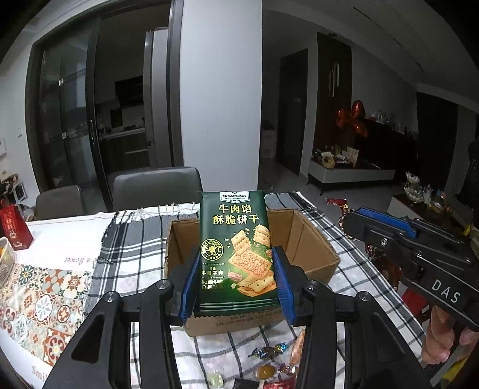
**Tell me if the green cracker packet would slide into a 100 millimeters opening without touching the sides.**
Yes.

**Taking depth into account, what's the distance between the green cracker packet at x=238, y=282 and the cardboard box at x=308, y=250 in millimeters?**
Approx. 244 millimeters.

**I'm trying to tell which is farther from the camera, the cardboard box at x=308, y=250 or the green cracker packet.**
The cardboard box.

